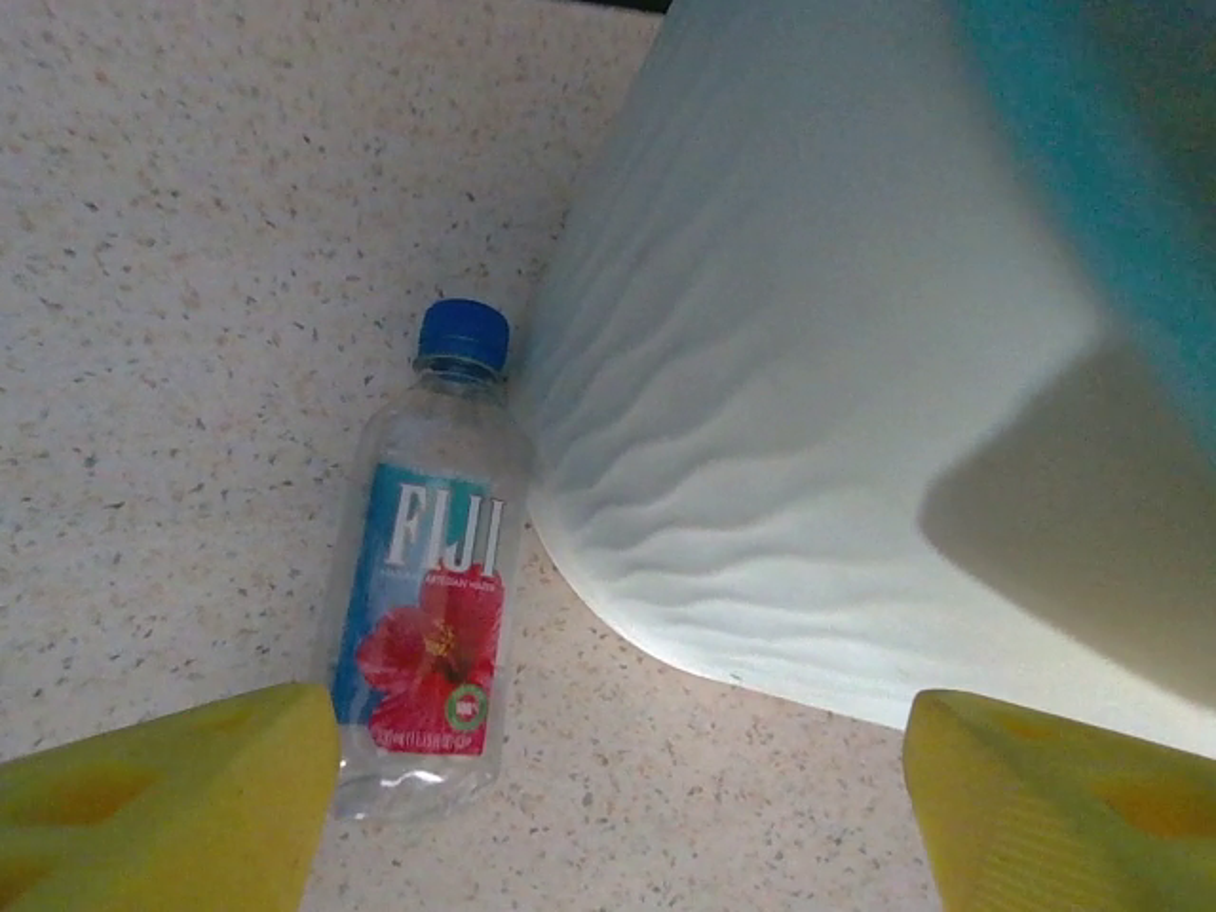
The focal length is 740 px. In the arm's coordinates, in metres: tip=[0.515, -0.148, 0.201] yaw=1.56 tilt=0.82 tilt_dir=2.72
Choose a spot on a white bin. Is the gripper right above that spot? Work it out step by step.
White bin: pixel (817, 380)
Spot straight below the gripper: (441, 686)
Error right in the image ≈ 0.025 m
Error up in the image ≈ 0.045 m
Image right, in the arm's axes = (cos(yaw), sin(yaw)) = (cos(1.56), sin(1.56)) = (0.011, 1.000)
Image up, in the arm's axes = (-sin(yaw), cos(yaw)) = (-1.000, 0.011)
Move = error right · image right + error up · image up = 0.025 · (0.011, 1.000) + 0.045 · (-1.000, 0.011) = (-0.045, 0.025) m
Target = tip + move = (0.515, -0.148) + (-0.045, 0.025) = (0.470, -0.123) m
Distance to move = √((-0.045)² + 0.025²) = 0.051 m
Lined up (within 0.02 m)? 0.051 ≥ 0.02, so no
